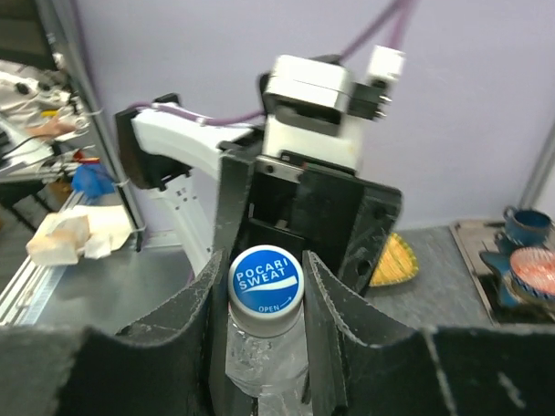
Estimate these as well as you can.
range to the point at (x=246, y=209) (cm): 22
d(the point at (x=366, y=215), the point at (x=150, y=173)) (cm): 39
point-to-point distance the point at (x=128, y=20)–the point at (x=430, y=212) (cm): 83
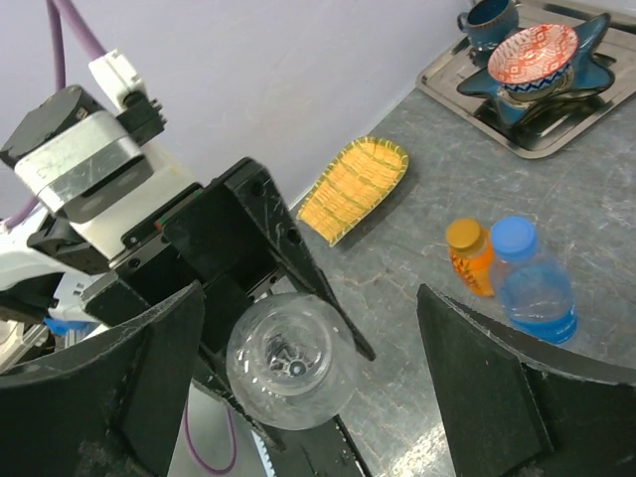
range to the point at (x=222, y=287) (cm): 23
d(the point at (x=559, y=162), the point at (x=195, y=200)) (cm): 53
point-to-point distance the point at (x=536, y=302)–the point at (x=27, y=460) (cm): 36
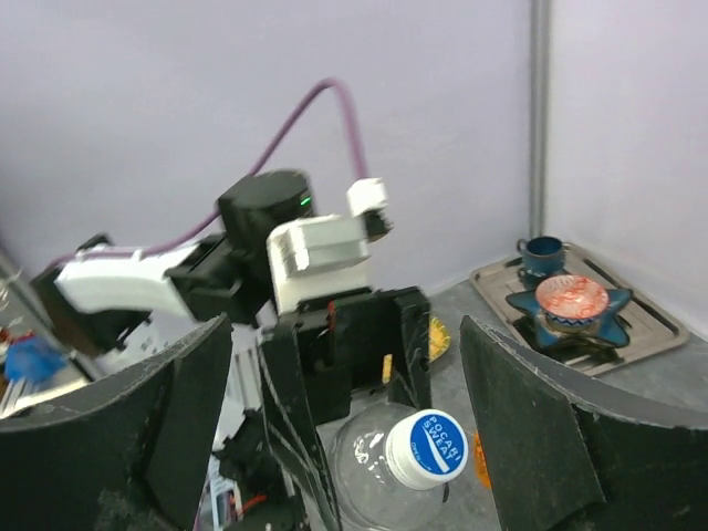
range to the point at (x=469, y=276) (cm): 99
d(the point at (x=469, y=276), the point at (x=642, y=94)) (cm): 47
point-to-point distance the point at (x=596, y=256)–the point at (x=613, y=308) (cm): 20
